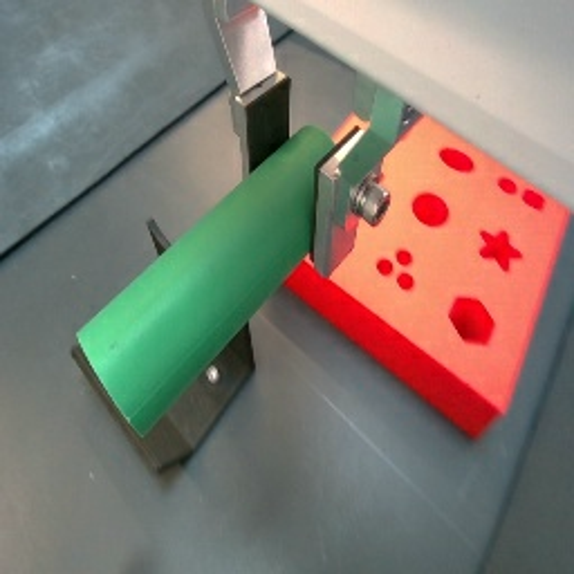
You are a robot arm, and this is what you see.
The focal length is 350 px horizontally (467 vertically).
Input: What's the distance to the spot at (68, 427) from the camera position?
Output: 0.308 m
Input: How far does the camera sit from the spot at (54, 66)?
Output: 0.421 m
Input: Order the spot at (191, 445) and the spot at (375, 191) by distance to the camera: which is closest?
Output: the spot at (375, 191)
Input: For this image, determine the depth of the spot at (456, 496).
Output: 0.274 m
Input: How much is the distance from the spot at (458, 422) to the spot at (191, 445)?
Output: 0.224 m
